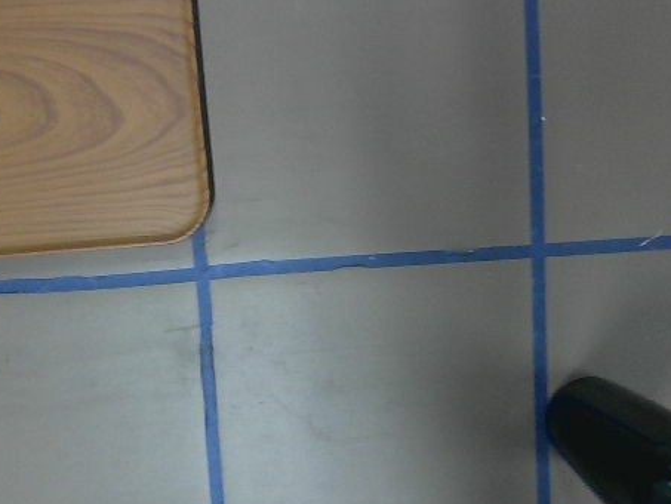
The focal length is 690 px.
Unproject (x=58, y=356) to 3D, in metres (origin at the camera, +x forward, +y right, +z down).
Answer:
(0.495, -0.203, 0.077)

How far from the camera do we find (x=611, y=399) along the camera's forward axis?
1.453 ft

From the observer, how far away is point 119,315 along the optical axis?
0.494 m

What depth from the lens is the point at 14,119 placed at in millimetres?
484

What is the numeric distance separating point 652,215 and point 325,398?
0.268 meters

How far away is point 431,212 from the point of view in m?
0.493

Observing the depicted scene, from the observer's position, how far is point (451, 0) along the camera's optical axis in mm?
485

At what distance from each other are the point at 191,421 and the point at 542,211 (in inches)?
11.67

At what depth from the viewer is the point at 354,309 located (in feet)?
1.625

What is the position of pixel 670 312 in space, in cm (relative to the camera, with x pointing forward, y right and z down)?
(49.9, 24.1, 4.3)

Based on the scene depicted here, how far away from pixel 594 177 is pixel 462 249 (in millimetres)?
105

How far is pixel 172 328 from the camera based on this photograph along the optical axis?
0.494 m

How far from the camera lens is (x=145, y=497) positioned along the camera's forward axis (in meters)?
0.501

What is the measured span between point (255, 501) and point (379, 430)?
107 millimetres

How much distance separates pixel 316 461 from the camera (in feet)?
1.643

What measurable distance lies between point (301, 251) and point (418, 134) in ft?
0.384

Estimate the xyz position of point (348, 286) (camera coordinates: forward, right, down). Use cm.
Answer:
(49.5, 1.0, 2.5)

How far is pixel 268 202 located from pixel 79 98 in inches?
5.98
